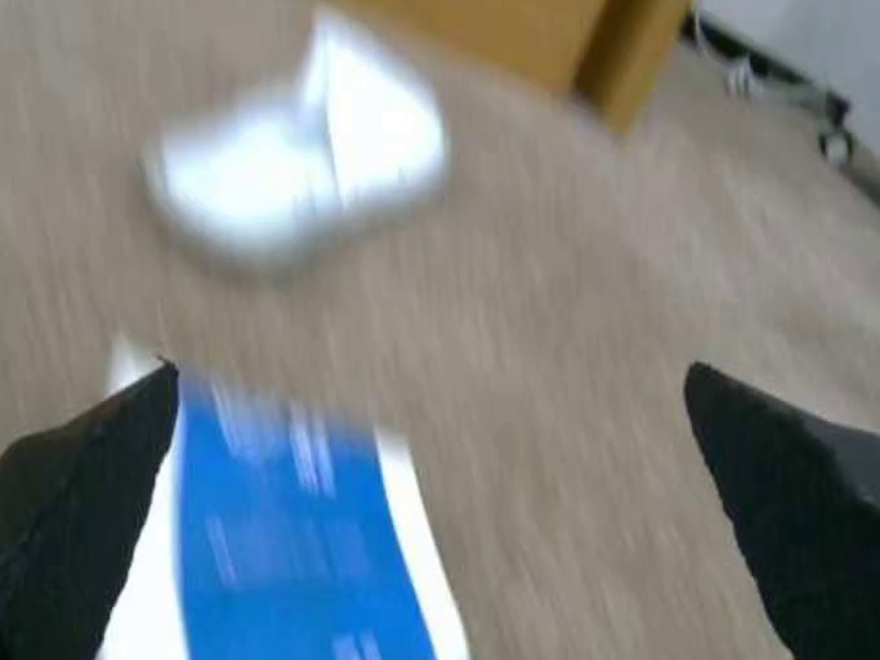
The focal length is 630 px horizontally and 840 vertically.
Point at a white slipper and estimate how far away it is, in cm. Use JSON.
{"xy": [260, 182], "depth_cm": 33.5}
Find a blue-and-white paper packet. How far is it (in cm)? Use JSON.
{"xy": [286, 618], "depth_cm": 19.5}
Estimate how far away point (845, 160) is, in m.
1.24
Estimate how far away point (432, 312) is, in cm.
37.1
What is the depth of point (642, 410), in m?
0.40
